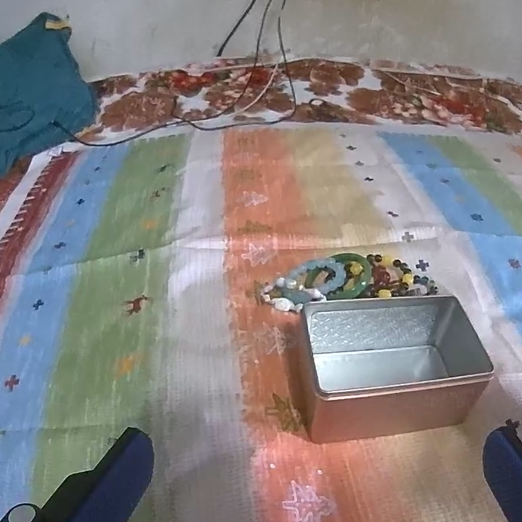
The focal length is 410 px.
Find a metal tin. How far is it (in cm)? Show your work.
Position in the image: (382, 365)
Opposite edges: (389, 298), (402, 432)
Apparent size = √((402 - 389)² + (432 - 298)²) = 135 px
True size ≈ 11.3 cm
Depth = focal length × true size / apparent size = 410 × 11.3 / 135 = 34.3 cm
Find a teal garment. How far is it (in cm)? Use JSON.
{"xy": [19, 96], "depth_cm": 65.9}
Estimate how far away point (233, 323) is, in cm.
38.9
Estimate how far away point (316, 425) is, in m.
0.295
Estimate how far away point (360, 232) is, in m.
0.517
